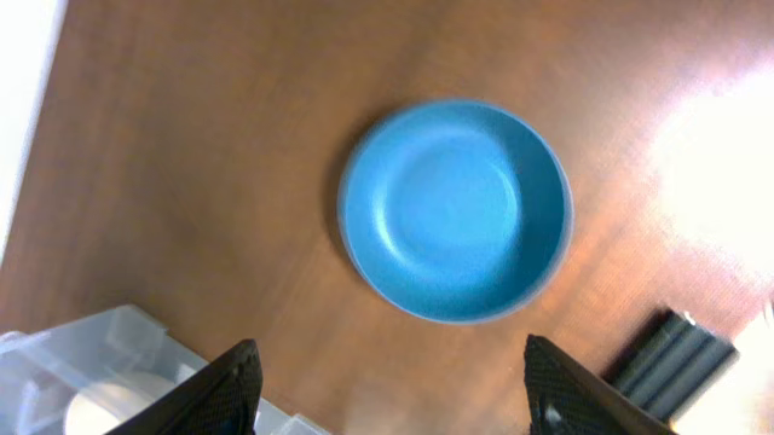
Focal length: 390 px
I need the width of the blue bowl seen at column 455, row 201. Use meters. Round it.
about 0.21 m
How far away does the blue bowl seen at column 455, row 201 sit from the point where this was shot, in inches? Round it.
about 16 in
